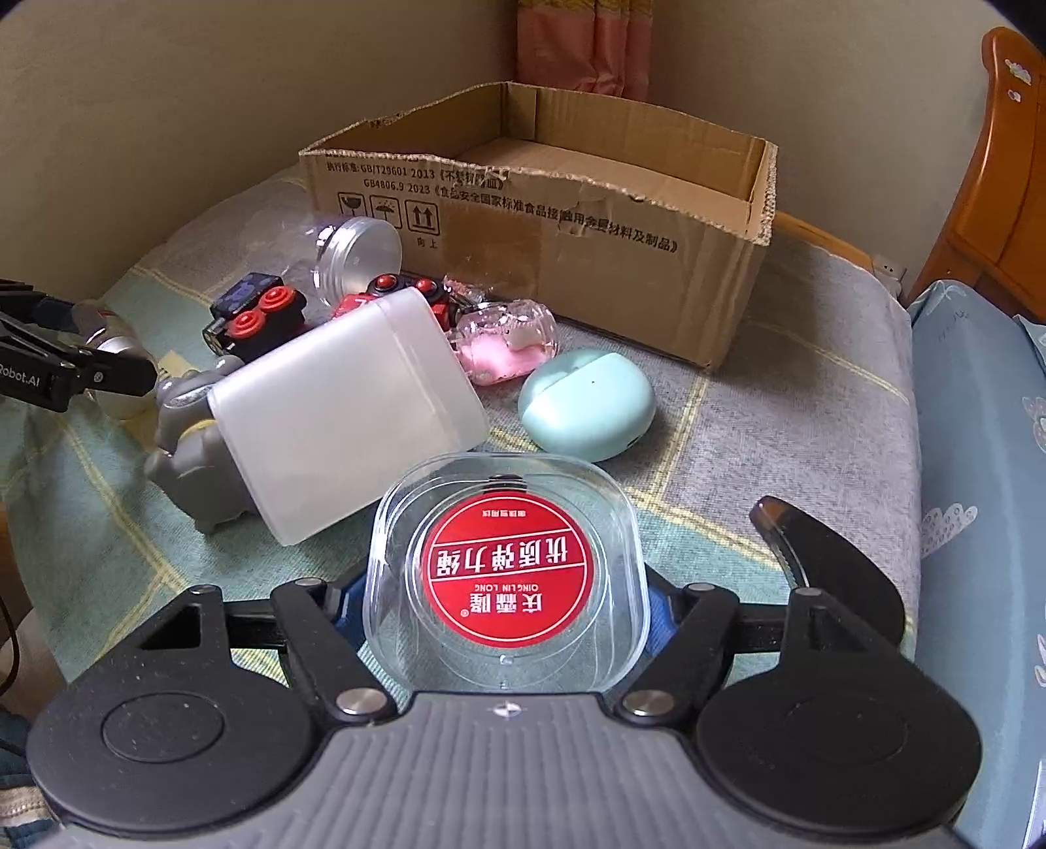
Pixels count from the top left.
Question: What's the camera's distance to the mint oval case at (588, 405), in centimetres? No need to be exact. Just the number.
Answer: 18

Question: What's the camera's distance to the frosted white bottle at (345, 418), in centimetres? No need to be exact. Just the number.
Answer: 15

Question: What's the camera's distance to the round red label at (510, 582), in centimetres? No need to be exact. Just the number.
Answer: 10

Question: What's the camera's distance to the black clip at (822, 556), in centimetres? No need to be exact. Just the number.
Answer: 15

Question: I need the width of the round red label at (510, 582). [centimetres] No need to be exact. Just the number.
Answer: 4

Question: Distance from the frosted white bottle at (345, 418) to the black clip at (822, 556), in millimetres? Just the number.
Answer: 179

